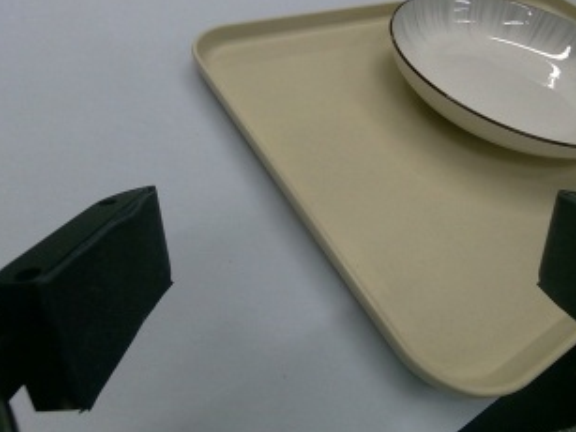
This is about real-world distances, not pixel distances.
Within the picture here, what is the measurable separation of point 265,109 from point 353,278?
0.125 meters

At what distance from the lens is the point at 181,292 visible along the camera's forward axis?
0.544 feet

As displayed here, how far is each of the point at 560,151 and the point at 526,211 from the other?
3.6cm

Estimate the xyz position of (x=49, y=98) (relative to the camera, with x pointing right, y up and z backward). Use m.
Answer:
(-0.128, 0.063, -0.232)

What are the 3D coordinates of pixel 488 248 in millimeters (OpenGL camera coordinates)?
(98, -16, -190)

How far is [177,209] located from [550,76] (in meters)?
0.286

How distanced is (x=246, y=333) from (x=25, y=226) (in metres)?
0.104

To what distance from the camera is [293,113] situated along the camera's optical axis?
0.796 feet

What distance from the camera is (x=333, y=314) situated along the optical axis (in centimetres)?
16.5

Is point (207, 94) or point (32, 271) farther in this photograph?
point (207, 94)

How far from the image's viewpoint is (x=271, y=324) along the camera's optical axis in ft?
0.525

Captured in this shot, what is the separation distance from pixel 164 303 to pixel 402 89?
0.205 metres

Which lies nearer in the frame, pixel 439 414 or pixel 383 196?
pixel 439 414

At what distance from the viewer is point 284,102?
24.9cm

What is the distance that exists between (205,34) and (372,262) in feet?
0.625

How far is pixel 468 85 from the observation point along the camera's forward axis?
27.2 cm

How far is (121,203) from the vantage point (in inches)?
3.34

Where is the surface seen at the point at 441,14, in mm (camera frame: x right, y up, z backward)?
(118, 155, -301)

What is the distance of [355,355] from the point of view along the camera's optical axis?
15.4 cm

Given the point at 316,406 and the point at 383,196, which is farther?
the point at 383,196

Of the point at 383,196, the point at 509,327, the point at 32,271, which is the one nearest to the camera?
the point at 32,271

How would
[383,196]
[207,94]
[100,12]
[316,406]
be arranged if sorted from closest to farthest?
[316,406] < [383,196] < [207,94] < [100,12]

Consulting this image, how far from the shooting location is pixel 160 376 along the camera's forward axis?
0.145 m
